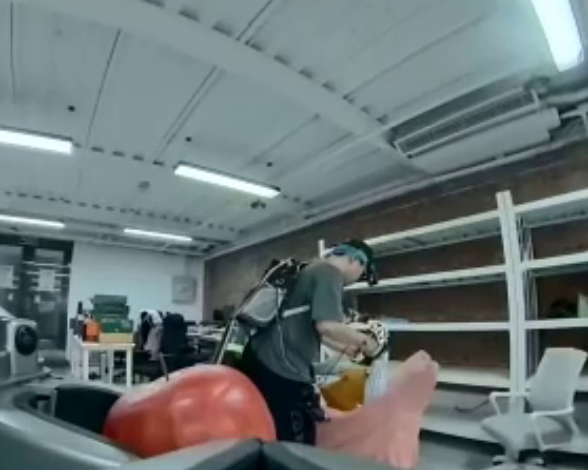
| real distance the spot at (513, 422) to the spot at (310, 3) | 2.56 meters |
| nearer item, the spot at (112, 108) vs the spot at (310, 3) | The spot at (310, 3) |
| the spot at (420, 30) camera depth | 1.70 meters |
